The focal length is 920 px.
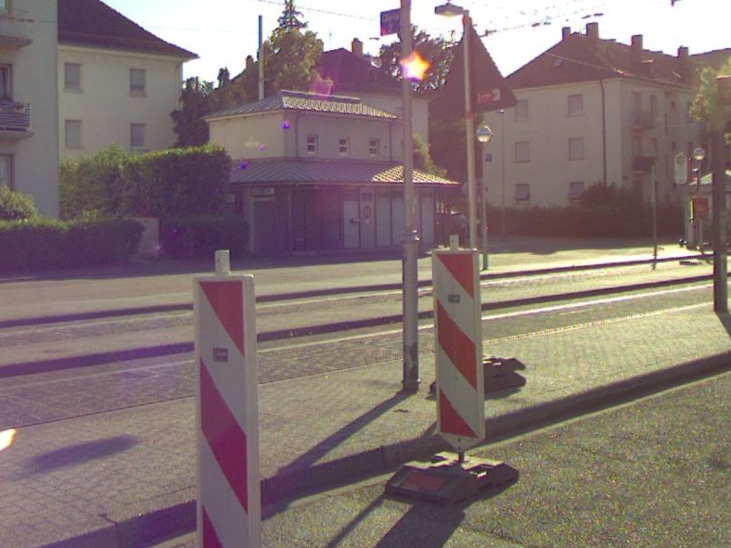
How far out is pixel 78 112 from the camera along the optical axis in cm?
4600

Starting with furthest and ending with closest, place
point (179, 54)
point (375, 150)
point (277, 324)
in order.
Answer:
1. point (179, 54)
2. point (375, 150)
3. point (277, 324)

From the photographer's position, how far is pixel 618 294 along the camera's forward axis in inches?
711

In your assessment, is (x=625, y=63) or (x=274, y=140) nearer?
(x=274, y=140)

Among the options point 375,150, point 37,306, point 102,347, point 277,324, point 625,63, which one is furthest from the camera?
point 625,63

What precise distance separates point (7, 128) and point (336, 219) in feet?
42.9

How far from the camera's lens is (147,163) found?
32.1 m

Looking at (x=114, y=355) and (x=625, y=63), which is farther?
(x=625, y=63)

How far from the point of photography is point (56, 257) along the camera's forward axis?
81.4ft

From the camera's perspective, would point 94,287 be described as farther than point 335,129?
No

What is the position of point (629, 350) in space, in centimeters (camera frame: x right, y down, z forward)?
(253, 70, 982)

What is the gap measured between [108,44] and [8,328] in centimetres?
3682

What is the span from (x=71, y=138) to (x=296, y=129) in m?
16.2

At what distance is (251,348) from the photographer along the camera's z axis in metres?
10.6

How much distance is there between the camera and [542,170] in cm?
6764

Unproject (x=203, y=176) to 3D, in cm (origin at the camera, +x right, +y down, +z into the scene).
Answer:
(-544, -315, 3065)

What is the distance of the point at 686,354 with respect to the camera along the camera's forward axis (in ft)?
31.5

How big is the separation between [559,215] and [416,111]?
4912 centimetres

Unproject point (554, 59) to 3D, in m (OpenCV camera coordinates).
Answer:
(13.11, -14.67, 68.04)

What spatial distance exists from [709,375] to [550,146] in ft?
194

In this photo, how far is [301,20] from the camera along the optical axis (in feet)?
230

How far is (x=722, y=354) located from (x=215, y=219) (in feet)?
70.9

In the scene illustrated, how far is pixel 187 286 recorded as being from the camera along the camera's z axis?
1967 cm
